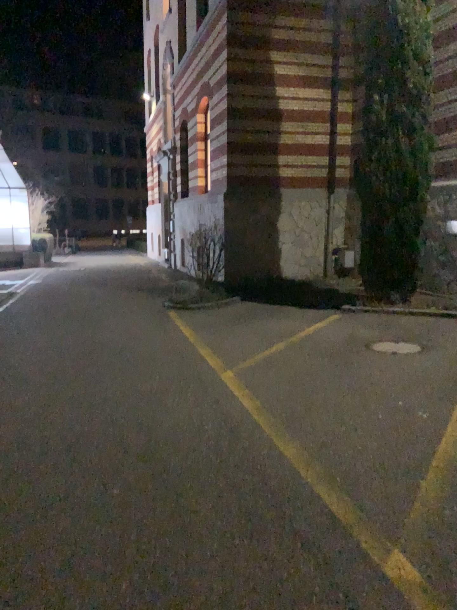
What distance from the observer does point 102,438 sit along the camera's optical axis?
3.76 metres

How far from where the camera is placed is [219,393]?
15.4ft

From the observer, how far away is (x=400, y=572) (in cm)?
223

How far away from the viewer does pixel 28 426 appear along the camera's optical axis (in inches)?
158

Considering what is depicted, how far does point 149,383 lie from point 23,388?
121 cm

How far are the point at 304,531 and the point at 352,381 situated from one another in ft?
8.28

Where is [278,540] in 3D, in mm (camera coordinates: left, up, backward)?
(-250, -1191, -2492)

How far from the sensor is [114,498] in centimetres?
293

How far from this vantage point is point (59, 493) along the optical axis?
299 centimetres

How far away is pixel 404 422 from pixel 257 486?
148cm

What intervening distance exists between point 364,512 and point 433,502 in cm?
40

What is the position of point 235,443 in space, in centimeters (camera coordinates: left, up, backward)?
(-6, -104, -363)

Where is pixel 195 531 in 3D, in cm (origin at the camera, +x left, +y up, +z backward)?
(16, -119, -258)

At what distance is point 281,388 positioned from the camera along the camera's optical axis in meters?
4.78

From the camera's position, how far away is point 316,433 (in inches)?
148

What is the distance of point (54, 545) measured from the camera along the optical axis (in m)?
2.50

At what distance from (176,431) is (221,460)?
60 cm
